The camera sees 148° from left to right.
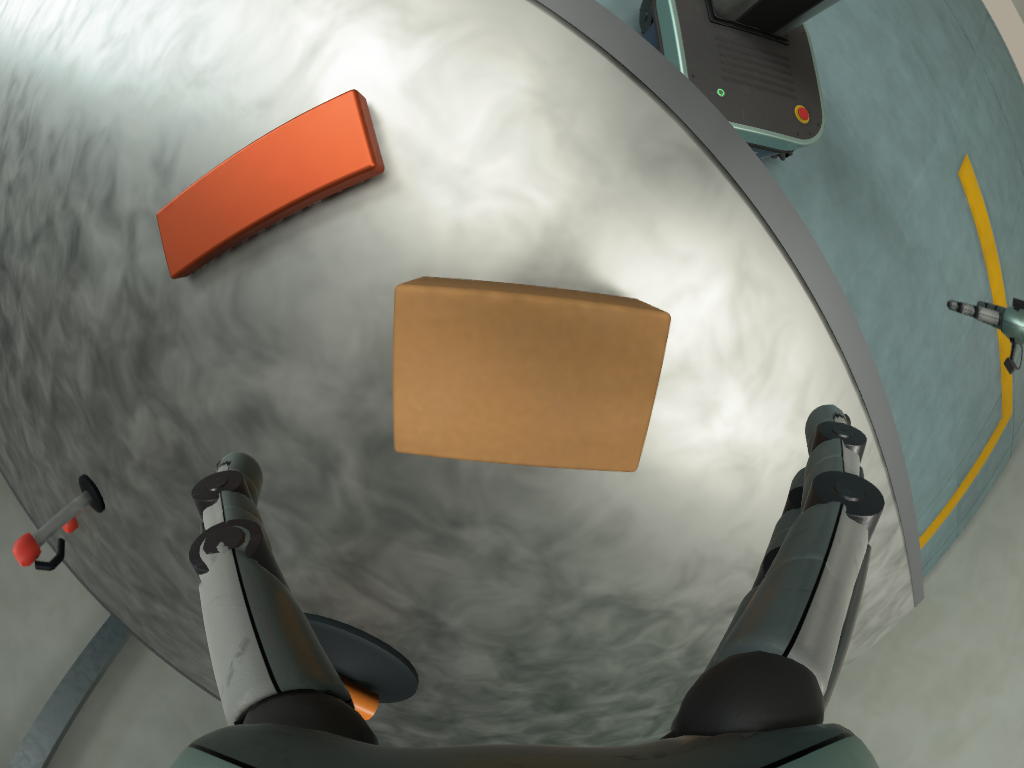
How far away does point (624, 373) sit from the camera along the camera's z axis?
16.8 cm

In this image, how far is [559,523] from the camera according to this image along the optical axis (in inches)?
10.08

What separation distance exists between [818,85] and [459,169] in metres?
1.077

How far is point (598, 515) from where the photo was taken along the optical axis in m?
0.254

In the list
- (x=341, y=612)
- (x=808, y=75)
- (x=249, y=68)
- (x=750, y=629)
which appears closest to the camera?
(x=750, y=629)

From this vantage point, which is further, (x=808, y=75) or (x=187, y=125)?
(x=808, y=75)

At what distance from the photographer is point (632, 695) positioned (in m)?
0.352

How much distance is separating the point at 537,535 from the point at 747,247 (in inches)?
9.06

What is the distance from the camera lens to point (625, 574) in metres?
0.274

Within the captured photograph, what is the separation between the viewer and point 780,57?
55.0cm

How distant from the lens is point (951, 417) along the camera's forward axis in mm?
1146

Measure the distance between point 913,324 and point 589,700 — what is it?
1785 millimetres

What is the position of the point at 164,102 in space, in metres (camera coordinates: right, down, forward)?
(-0.251, -0.204, 0.152)

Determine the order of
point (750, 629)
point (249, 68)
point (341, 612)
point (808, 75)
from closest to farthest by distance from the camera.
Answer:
point (750, 629)
point (249, 68)
point (341, 612)
point (808, 75)

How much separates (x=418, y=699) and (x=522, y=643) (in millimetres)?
190

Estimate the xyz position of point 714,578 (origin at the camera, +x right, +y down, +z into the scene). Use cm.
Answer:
(17.4, 16.7, 28.1)

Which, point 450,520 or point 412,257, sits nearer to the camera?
point 412,257

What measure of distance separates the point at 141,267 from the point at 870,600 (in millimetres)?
877

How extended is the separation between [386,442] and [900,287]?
177.0cm

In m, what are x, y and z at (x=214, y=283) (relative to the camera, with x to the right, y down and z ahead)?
(-0.193, -0.065, 0.200)

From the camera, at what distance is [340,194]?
7.34 inches

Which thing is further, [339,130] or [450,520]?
[450,520]

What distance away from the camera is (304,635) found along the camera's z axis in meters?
0.052
